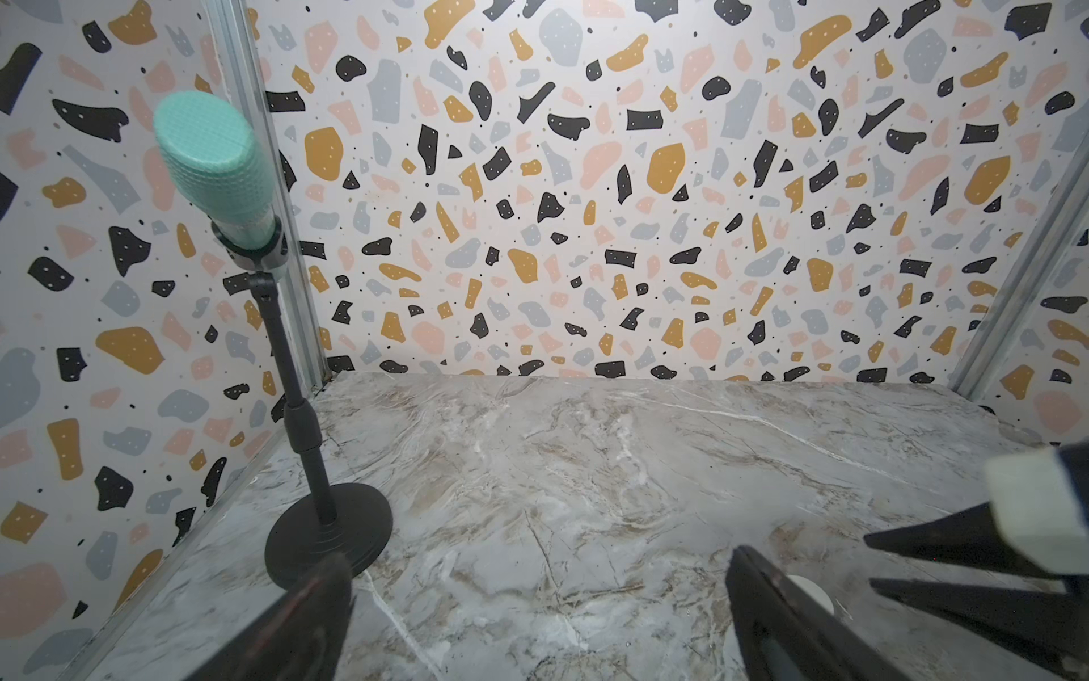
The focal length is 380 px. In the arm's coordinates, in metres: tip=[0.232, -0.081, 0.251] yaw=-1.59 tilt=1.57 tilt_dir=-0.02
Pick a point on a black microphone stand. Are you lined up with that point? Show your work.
Black microphone stand: pixel (328, 536)
Going straight down, the gripper lands: below the image
Error right in the image ≈ -0.188 m
Error up in the image ≈ 0.200 m
Image right, in the arm's axes = (cos(yaw), sin(yaw)) = (cos(-1.59), sin(-1.59)) = (-0.019, -1.000)
Image up, in the arm's axes = (-sin(yaw), cos(yaw)) = (1.000, -0.019)
Move = error right * image right + error up * image up = -0.188 * (-0.019, -1.000) + 0.200 * (1.000, -0.019) = (0.204, 0.184) m
Goal = tip + move = (0.232, -0.081) + (0.204, 0.184) = (0.436, 0.103) m
Distance to move = sqrt(0.204^2 + 0.184^2) = 0.275 m
Lined up (within 0.02 m)? 0.275 >= 0.02, so no
